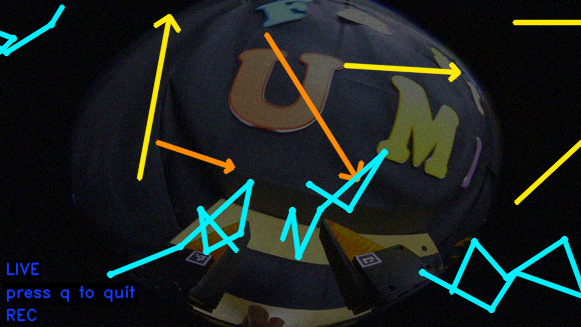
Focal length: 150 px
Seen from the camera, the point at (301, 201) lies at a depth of 17.9 inches.
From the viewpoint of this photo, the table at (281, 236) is 18.8 inches away.
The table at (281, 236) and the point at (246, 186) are 9.7 inches apart.
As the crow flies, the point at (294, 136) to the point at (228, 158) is 8.4 inches.
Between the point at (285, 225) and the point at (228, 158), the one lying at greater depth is the point at (285, 225).
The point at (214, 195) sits 21.7 inches from the camera.
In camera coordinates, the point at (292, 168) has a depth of 16.0 inches.
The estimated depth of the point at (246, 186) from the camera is 18.0 inches.
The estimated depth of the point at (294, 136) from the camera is 14.5 inches.
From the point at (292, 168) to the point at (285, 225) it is 11.9 inches.
